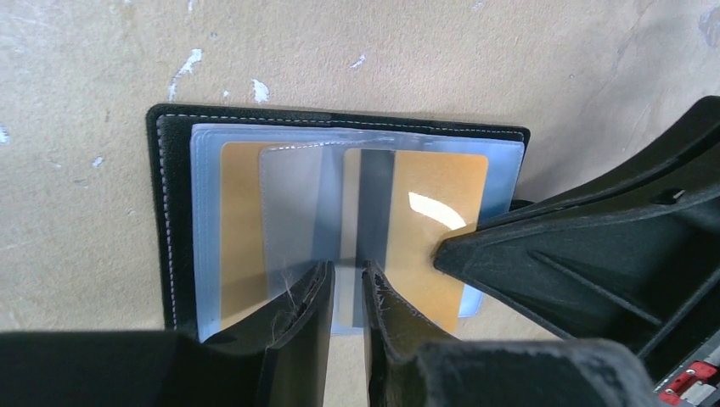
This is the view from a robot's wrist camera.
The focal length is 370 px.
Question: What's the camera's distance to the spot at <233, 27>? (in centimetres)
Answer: 11.0 centimetres

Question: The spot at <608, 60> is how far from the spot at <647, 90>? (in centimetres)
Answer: 4.7 centimetres

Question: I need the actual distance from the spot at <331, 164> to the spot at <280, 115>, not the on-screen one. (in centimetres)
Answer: 2.5 centimetres

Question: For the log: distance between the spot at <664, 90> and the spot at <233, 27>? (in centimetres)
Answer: 24.9 centimetres

